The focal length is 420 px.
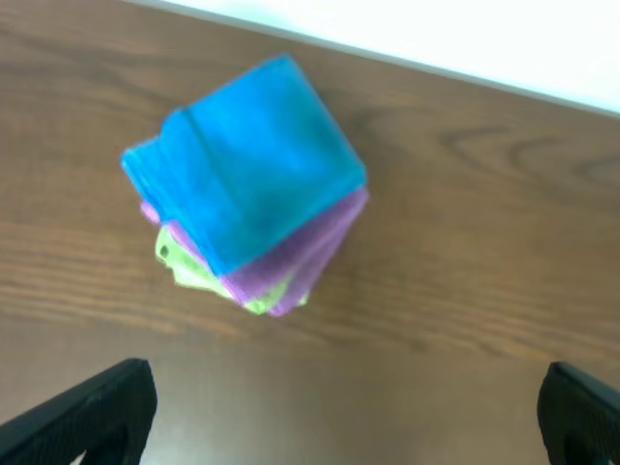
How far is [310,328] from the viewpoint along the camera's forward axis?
40.9 centimetres

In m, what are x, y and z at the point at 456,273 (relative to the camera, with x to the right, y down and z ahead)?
(0.163, 0.045, 0.455)

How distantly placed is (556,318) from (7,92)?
619 mm

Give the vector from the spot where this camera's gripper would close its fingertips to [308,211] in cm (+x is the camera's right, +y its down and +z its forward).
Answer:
(-0.7, -5.1, 23.9)

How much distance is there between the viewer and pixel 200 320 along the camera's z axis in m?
0.394

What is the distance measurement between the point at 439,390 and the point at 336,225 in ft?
0.671

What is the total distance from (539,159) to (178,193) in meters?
0.452

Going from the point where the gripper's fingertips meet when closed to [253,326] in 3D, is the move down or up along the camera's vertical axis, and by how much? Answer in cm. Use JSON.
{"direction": "down", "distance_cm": 5.4}

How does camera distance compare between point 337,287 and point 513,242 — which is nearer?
point 337,287

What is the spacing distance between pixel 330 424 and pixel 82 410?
352 millimetres

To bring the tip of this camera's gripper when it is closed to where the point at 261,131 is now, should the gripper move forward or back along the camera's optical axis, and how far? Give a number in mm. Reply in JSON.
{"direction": "forward", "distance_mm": 229}

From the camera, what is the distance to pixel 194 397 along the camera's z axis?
1.231 feet

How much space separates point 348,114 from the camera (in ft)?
1.592

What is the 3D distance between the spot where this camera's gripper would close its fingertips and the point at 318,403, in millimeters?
322

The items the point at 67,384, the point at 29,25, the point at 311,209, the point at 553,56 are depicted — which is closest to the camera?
the point at 311,209

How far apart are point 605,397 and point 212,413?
357mm

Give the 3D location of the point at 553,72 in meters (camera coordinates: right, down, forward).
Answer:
(0.329, -0.216, 0.540)

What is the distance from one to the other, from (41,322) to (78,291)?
3.6 centimetres

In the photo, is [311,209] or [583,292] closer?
[311,209]

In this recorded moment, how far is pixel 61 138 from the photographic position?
41.6cm

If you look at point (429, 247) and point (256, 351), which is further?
point (429, 247)

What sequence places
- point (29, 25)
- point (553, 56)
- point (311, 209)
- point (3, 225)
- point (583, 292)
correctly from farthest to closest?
point (553, 56)
point (583, 292)
point (29, 25)
point (3, 225)
point (311, 209)

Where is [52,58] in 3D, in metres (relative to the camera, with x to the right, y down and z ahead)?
(-0.256, -0.174, 0.437)

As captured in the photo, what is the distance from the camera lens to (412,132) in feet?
1.625

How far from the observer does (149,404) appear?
98 millimetres

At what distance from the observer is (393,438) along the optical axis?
0.394 meters

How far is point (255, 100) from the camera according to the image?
32.2 centimetres
